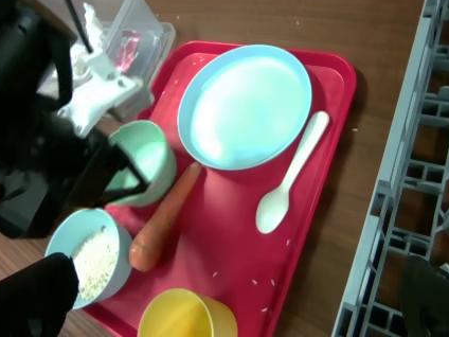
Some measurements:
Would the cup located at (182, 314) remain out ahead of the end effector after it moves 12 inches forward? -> No
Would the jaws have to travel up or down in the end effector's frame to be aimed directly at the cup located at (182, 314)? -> Down
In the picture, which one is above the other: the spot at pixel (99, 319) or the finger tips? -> The finger tips
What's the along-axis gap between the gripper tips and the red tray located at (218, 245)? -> About 24.2 centimetres
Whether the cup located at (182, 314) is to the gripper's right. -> No
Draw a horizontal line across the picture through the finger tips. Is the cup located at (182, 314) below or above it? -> Below
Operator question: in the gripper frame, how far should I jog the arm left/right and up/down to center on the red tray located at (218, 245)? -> Left: 2.0 centimetres / down: 19.9 centimetres
